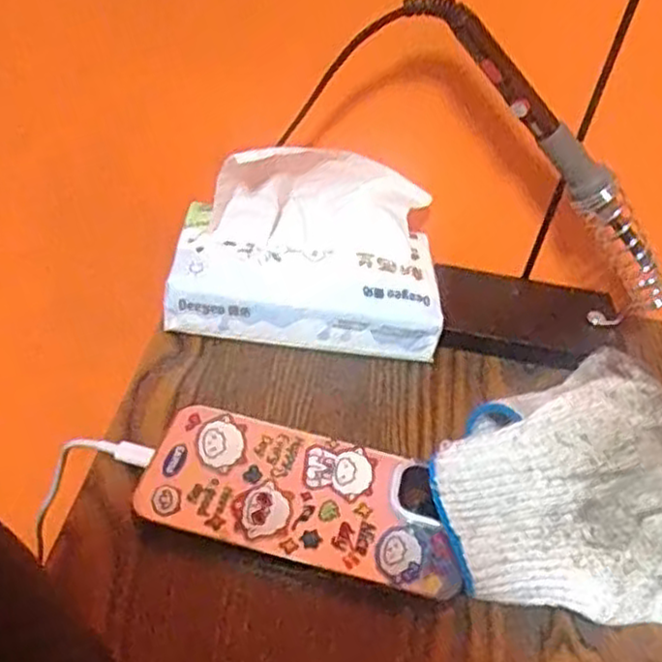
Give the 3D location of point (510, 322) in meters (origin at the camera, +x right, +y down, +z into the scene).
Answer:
(0.107, -0.005, 0.442)

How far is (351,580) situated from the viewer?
303mm

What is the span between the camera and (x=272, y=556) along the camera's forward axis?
0.30 m

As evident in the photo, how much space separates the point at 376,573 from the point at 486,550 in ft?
0.15

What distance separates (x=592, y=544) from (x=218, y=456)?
16.5cm

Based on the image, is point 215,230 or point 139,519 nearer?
point 139,519

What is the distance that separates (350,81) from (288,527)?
0.750 ft

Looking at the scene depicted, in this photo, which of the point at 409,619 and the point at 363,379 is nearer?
the point at 409,619

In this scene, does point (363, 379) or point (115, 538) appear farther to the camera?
point (363, 379)

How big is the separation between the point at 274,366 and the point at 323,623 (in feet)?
0.48

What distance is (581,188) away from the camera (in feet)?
1.26

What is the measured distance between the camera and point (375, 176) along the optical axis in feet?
1.40

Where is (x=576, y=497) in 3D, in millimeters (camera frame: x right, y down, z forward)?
(100, 68, 301)

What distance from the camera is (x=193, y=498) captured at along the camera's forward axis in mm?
318

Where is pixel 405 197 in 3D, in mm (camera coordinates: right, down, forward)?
(42, -76, 426)

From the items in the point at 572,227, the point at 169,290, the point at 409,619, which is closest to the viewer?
the point at 409,619

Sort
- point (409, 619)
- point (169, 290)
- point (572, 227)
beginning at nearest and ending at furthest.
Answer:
point (409, 619), point (169, 290), point (572, 227)

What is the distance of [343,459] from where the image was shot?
1.133ft

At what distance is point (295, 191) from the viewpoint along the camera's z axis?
1.351 ft

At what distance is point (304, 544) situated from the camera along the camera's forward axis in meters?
0.31

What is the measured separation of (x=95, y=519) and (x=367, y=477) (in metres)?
0.12

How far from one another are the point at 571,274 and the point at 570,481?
0.20 meters

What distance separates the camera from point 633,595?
0.986ft
